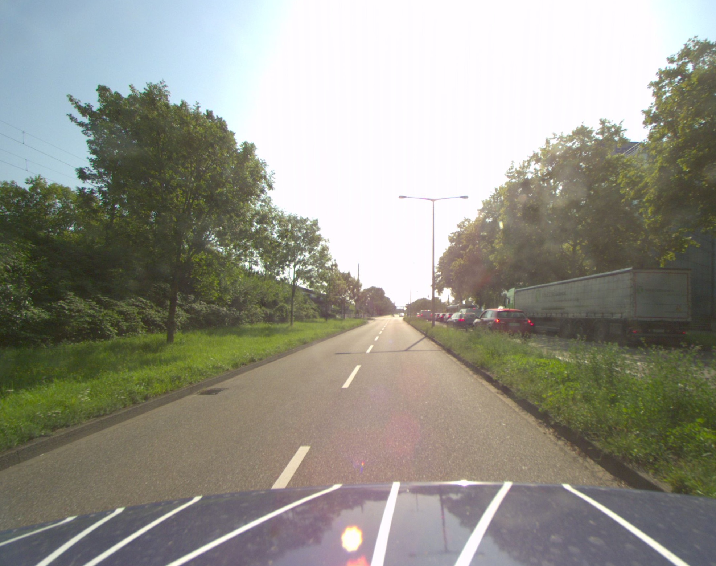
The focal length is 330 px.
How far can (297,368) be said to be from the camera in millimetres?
10208

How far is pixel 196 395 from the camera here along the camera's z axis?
7.08 meters

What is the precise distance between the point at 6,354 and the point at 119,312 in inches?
213

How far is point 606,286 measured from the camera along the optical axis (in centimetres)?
1459

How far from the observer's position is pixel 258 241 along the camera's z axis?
14.2m

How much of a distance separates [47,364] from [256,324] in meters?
17.5

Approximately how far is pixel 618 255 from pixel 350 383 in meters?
21.5

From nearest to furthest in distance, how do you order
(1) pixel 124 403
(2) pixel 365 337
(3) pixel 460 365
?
(1) pixel 124 403 < (3) pixel 460 365 < (2) pixel 365 337

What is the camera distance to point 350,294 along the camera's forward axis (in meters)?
55.7

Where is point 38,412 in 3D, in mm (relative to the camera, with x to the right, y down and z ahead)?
(-4459, 1856, 5095)

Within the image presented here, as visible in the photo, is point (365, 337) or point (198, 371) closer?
point (198, 371)

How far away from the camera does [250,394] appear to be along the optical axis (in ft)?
23.5

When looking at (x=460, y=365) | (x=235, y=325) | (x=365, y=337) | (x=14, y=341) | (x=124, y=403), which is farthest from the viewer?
(x=235, y=325)

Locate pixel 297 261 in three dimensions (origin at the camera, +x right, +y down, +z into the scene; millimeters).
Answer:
(-4967, -1695, 29851)

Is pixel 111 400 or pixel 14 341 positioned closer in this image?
pixel 111 400

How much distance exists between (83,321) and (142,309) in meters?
4.47

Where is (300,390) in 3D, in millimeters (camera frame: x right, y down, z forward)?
(-1221, 2387, 7271)

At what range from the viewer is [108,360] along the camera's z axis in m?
9.88

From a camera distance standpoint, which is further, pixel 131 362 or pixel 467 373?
pixel 131 362

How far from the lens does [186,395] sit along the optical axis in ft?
22.5

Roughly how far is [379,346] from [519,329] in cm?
651

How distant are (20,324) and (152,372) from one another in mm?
5704

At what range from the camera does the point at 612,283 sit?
46.3 feet
